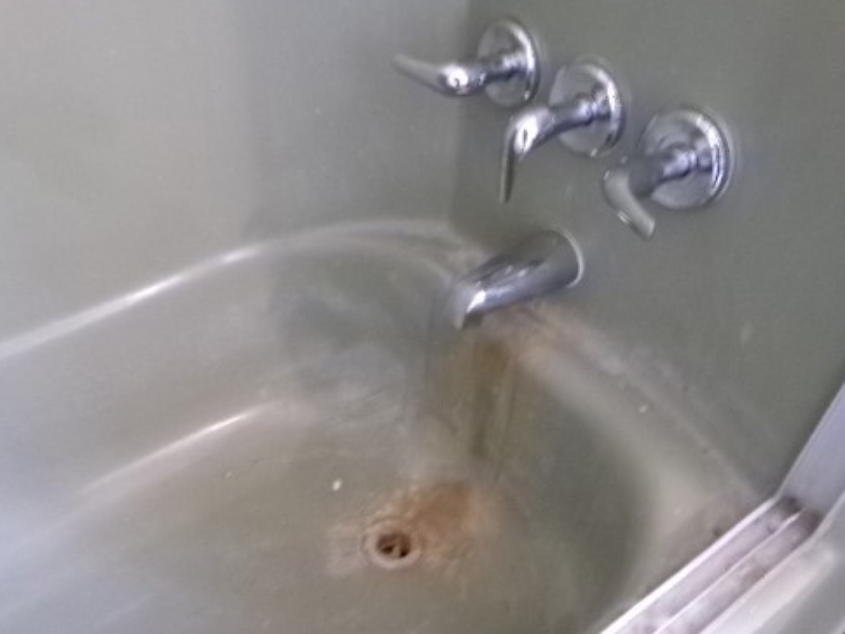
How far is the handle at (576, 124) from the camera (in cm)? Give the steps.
Edge pixels: (500, 161), (623, 98)
Real size ~ 11.8 cm
Apparent size = sqrt((623 - 500)**2 + (161 - 98)**2) = 138 px
Focal length ~ 770 px
Distance from the camera = focal length * real size / apparent size = 770 * 11.8 / 138 = 65.8 cm
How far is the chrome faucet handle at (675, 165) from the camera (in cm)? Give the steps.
Edge pixels: (716, 121), (626, 225)
Real size ~ 10.5 cm
Apparent size = sqrt((716 - 626)**2 + (225 - 121)**2) = 138 px
Distance from the camera = focal length * real size / apparent size = 770 * 10.5 / 138 = 58.6 cm
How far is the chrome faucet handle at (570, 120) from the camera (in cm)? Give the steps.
Edge pixels: (501, 159), (623, 97)
Real size ~ 11.8 cm
Apparent size = sqrt((623 - 501)**2 + (159 - 97)**2) = 137 px
Distance from the camera = focal length * real size / apparent size = 770 * 11.8 / 137 = 66.3 cm
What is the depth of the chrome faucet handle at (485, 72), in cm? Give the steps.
Edge pixels: (402, 72), (527, 29)
Real size ~ 12.4 cm
Apparent size = sqrt((527 - 402)**2 + (72 - 29)**2) = 132 px
Distance from the camera = focal length * real size / apparent size = 770 * 12.4 / 132 = 72.3 cm
